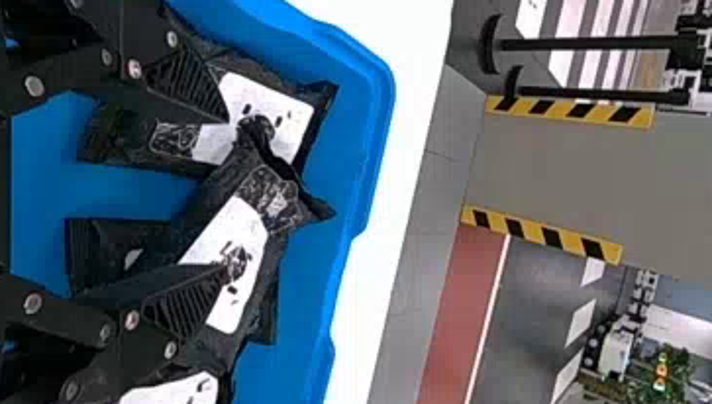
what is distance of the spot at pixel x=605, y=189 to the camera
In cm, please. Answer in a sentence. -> From the lens, the spot at pixel x=605, y=189 is about 192.8cm away.
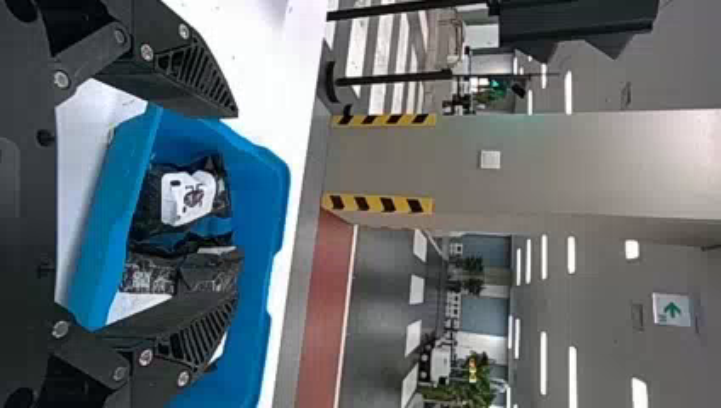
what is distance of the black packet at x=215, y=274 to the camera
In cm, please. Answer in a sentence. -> From the lens, the black packet at x=215, y=274 is about 37.0cm away.
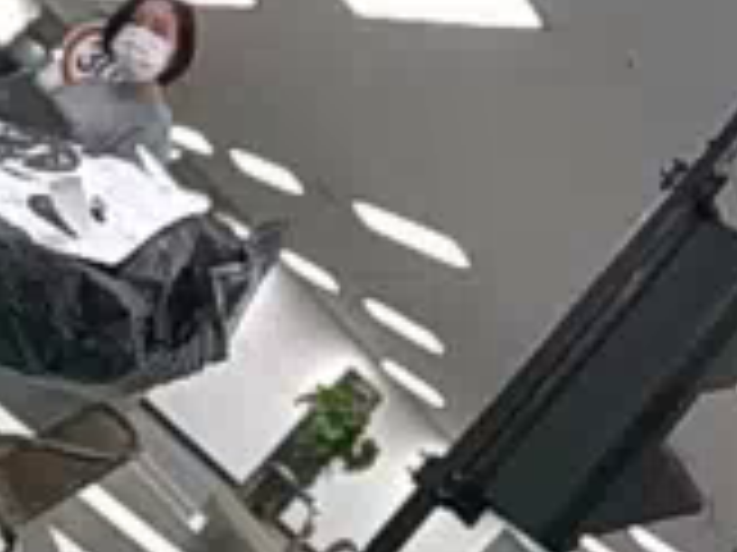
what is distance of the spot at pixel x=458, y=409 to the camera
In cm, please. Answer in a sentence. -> From the lens, the spot at pixel x=458, y=409 is about 718.7cm away.
